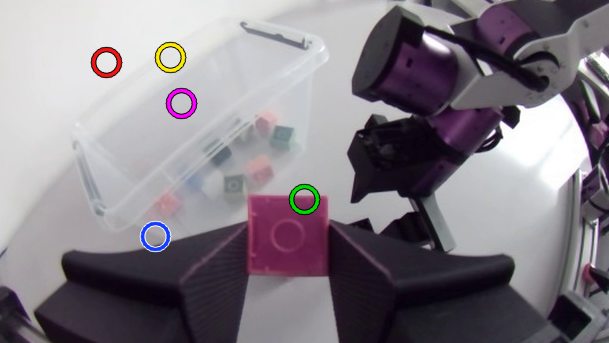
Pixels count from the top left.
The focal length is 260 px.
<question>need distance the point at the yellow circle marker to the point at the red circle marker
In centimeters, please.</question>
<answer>26.9 cm.</answer>
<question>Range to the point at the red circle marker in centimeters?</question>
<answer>38.9 cm.</answer>
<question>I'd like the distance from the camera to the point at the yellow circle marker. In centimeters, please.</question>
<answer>28.4 cm.</answer>
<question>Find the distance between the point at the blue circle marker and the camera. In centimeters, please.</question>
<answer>32.6 cm.</answer>
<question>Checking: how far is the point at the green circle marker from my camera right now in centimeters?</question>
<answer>10.4 cm.</answer>
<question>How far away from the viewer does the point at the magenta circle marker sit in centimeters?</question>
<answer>33.1 cm.</answer>
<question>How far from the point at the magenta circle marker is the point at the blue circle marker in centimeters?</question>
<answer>19.8 cm.</answer>
